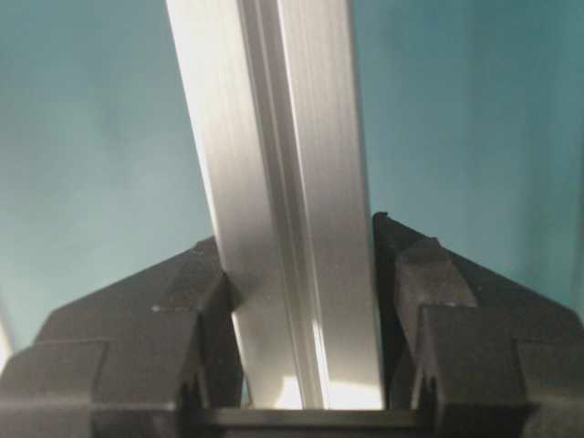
pixel [547, 144] observed depth (m) = 0.396
the rail located at [273, 155] depth (from camera) (m) = 0.109
pixel [78, 175]-pixel [285, 165] closer to camera = pixel [285, 165]
distance from pixel [285, 165] to the rail located at [273, 155] (m) = 0.003
pixel [460, 239] minus pixel [318, 272] depth (m) = 0.317
pixel [19, 43] z distance from camera (m) = 0.396
